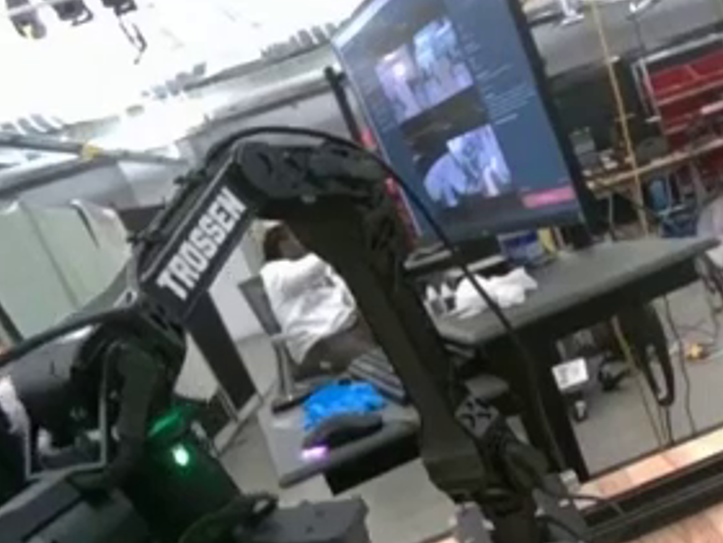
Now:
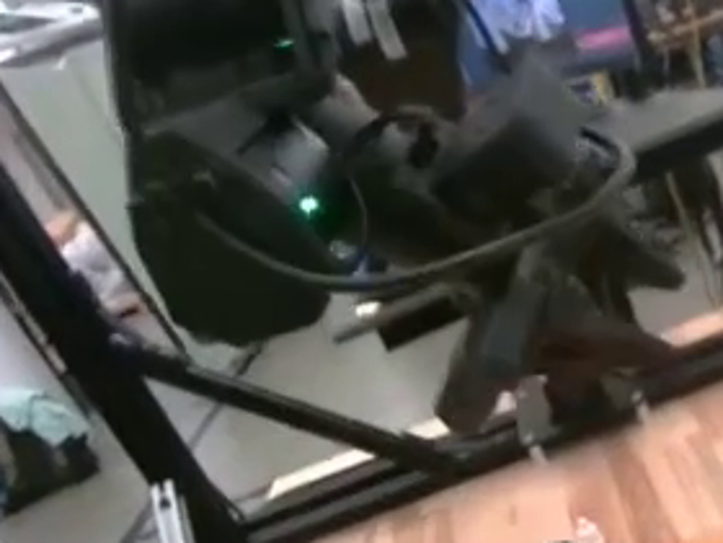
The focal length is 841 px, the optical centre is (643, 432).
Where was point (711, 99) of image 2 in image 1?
[650, 249]
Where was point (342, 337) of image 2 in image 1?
[288, 482]
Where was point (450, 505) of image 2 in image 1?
out of view
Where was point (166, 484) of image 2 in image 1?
out of view
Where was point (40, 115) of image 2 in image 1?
out of view
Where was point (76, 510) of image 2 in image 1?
out of view
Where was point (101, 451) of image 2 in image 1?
out of view
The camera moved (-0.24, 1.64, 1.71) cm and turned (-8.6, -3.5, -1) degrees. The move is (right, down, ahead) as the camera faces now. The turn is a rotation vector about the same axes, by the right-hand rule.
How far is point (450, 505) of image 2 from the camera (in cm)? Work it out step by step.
Match in image 1: out of view, so can't triangulate
Depth ≈ 77.2 cm
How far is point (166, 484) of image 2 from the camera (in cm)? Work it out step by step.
Match in image 1: out of view, so can't triangulate
Depth ≈ 74.5 cm
